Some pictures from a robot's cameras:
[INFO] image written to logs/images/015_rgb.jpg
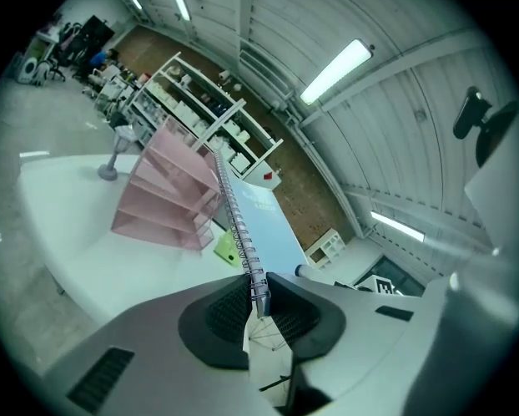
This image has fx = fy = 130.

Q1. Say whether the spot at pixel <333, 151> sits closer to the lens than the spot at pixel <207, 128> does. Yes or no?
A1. No.

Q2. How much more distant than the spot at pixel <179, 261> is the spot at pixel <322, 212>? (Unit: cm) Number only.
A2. 291

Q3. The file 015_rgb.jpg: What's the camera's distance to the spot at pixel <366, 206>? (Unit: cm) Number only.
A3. 269

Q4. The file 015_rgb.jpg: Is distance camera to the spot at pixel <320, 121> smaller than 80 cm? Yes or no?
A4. No.

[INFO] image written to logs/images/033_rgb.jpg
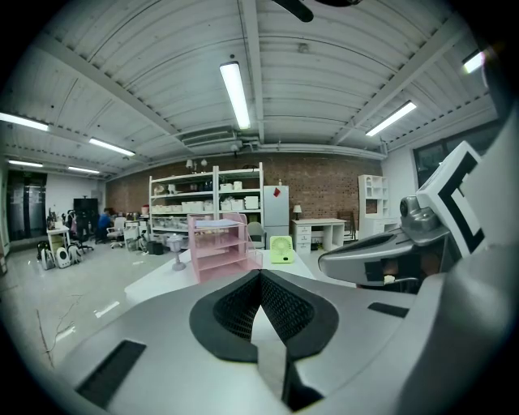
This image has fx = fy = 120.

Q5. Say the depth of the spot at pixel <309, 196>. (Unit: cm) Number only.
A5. 299

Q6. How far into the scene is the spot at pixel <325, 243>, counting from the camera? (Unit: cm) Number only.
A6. 271

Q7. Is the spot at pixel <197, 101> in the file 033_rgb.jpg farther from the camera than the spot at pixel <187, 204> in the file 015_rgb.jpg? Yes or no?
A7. Yes.

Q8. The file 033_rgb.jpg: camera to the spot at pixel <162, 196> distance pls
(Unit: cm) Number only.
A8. 258

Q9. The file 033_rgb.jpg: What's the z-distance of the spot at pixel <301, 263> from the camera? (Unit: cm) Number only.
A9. 62

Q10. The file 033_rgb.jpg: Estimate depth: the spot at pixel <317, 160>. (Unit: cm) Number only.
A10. 294

